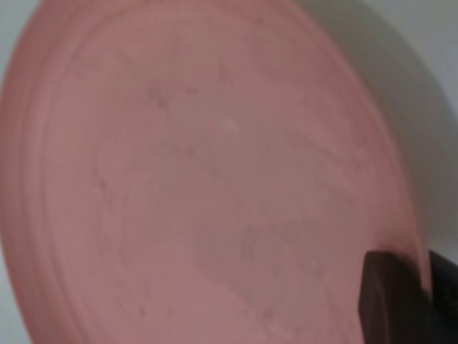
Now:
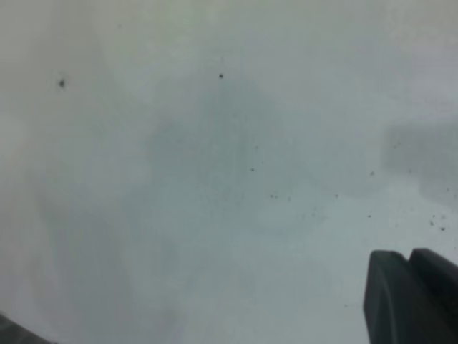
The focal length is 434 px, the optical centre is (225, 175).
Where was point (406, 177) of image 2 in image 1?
out of view
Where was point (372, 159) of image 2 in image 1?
out of view
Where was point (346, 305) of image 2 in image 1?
out of view
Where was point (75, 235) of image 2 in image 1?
out of view
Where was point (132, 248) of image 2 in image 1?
out of view
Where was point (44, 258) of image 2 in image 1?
out of view
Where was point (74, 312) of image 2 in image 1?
out of view
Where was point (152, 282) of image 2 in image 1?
out of view
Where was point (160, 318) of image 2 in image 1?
out of view
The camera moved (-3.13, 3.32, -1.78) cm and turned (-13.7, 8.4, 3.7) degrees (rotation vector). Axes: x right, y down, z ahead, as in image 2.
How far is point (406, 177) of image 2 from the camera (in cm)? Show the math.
Same point in image 1: out of view, so can't triangulate
Depth by eye ≈ 18.2 cm
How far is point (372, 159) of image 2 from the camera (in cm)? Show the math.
Same point in image 1: out of view, so can't triangulate
Depth by eye ≈ 18.6 cm
